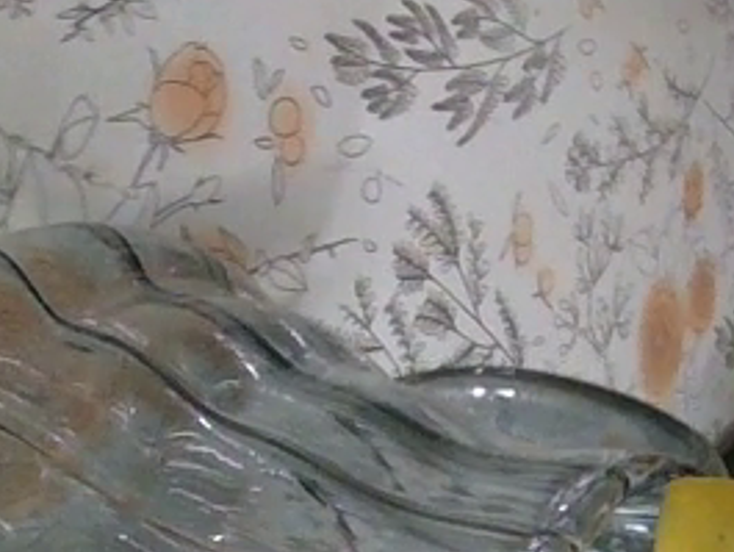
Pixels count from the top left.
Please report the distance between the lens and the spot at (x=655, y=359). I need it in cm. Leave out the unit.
37

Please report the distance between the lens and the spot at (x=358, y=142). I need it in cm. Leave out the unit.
22

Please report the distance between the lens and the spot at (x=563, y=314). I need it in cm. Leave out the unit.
31

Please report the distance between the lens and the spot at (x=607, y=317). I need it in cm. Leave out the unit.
33

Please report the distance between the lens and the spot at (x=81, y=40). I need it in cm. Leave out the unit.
16

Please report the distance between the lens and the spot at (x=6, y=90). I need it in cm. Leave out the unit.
15

